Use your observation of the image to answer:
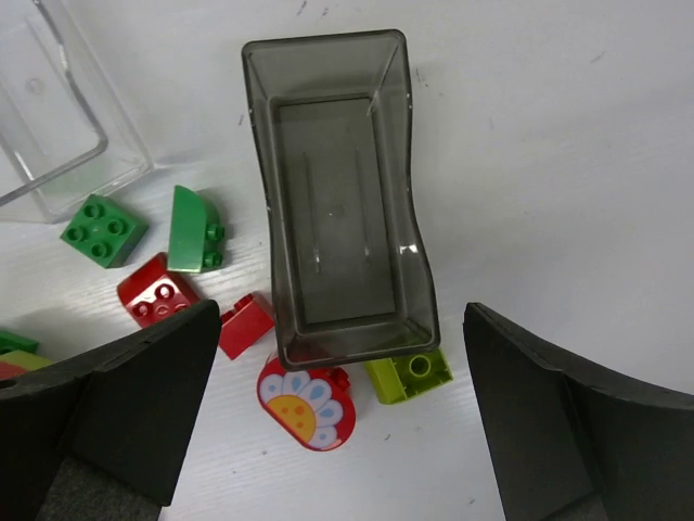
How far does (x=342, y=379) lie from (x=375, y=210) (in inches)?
4.17

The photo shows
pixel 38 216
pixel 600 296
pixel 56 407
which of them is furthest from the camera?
pixel 600 296

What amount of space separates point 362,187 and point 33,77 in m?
0.210

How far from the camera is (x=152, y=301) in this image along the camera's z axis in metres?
0.244

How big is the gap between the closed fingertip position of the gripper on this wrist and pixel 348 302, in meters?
0.123

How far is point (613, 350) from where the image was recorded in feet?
0.940

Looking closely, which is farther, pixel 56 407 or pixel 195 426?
pixel 195 426

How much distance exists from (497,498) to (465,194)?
0.668ft

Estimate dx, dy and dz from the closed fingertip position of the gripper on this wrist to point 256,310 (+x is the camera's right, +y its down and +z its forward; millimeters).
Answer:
(-50, 11, 88)

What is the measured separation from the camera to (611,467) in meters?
0.064

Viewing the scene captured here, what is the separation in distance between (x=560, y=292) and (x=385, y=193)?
0.440 ft

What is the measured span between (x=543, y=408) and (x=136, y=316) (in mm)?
227

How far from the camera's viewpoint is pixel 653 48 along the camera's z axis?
0.936 ft

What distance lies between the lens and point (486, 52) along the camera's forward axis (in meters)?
0.276

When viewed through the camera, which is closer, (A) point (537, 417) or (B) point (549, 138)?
(A) point (537, 417)

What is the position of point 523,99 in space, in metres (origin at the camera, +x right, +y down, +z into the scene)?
(0.110, -0.104, 0.278)

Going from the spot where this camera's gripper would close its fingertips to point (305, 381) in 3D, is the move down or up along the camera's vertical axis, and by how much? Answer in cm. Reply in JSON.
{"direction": "down", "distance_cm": 5.1}

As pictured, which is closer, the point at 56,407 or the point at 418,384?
the point at 56,407

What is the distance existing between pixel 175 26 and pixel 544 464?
295 millimetres

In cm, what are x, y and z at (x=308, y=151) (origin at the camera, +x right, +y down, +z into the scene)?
(-3.0, -6.7, 26.8)

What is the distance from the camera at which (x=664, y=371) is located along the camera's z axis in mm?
290

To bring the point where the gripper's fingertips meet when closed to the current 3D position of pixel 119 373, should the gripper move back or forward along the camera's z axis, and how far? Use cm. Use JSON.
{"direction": "back", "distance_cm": 6.0}

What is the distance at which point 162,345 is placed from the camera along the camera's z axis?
10.8 cm

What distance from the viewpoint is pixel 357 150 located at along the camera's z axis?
0.886ft

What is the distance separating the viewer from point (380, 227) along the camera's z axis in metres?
0.272

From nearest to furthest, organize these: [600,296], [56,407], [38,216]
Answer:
1. [56,407]
2. [38,216]
3. [600,296]

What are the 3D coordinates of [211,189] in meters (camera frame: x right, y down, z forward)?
(-0.090, -0.042, 0.264)
